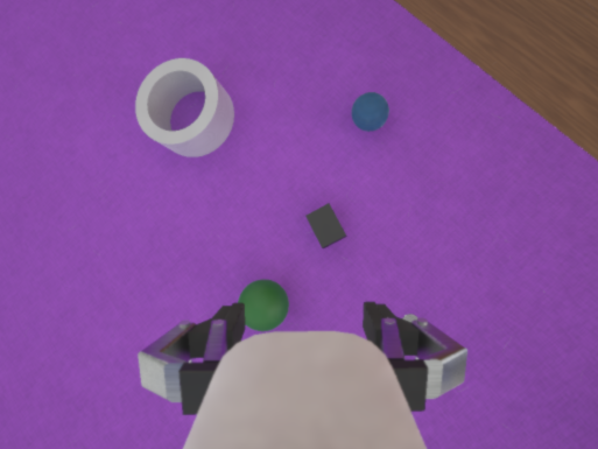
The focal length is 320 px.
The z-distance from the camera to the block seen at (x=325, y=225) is 370 mm.
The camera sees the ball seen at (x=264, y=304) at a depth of 335 mm.
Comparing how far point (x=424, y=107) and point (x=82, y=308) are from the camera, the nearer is point (x=424, y=107).
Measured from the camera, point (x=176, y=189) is 434 mm away.
